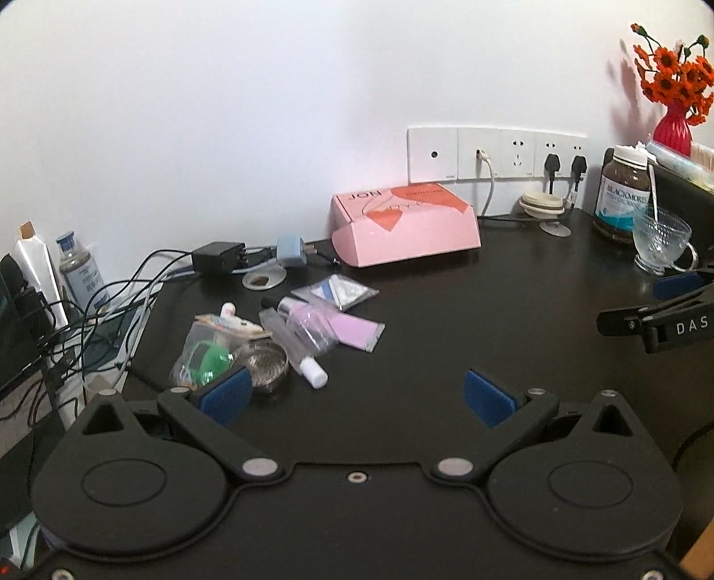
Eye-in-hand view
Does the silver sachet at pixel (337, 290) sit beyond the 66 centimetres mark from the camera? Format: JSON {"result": false}
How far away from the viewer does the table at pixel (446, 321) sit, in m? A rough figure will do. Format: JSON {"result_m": 0.33}
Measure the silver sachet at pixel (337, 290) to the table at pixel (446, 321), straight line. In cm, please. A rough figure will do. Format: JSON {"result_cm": 12}
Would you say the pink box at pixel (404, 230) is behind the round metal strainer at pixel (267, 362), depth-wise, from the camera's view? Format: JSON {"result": true}
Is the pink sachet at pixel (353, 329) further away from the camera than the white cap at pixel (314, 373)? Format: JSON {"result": true}
